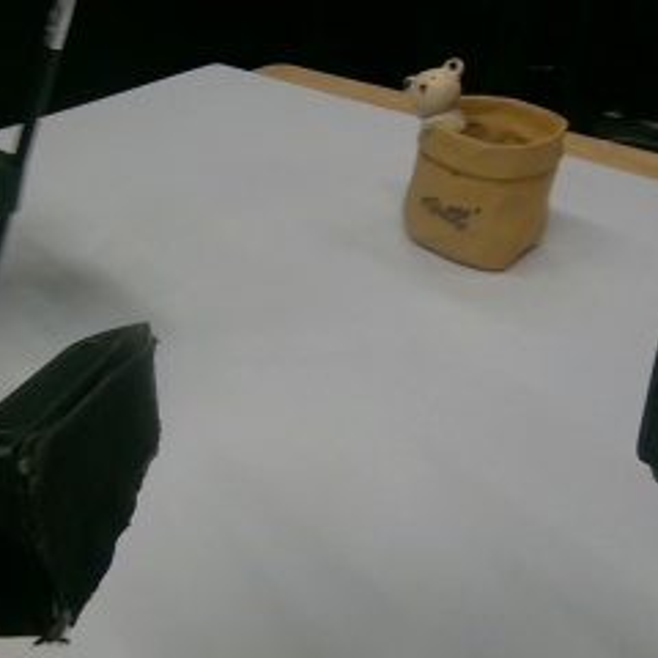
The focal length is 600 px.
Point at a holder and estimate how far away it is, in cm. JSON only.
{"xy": [478, 176], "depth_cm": 30.9}
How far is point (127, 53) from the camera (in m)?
1.189
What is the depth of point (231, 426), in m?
0.262
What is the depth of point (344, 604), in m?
0.199
